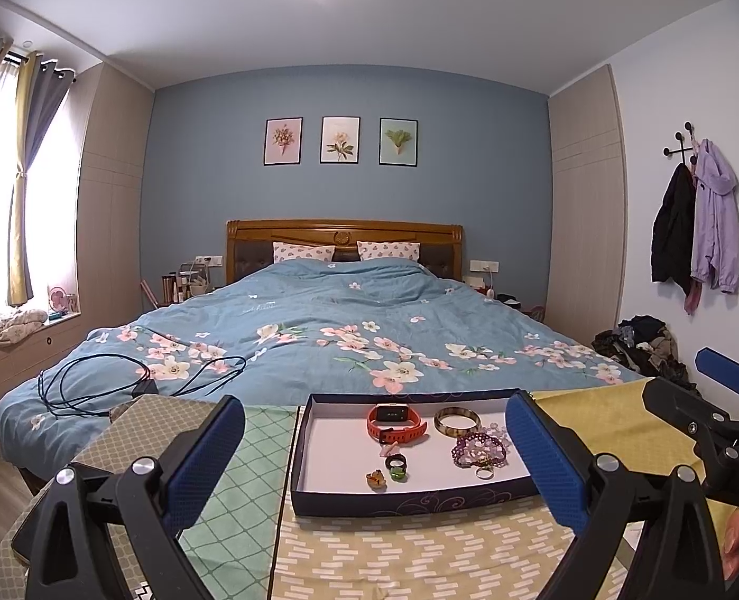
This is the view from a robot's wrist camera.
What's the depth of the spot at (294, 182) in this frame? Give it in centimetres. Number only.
236.0
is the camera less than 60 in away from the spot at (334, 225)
No
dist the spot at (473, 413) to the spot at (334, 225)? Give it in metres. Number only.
2.119
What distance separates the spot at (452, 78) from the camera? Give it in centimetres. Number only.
224.4
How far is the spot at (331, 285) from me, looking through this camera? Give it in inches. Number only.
70.1
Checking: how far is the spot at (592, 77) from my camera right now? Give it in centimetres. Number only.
160.1
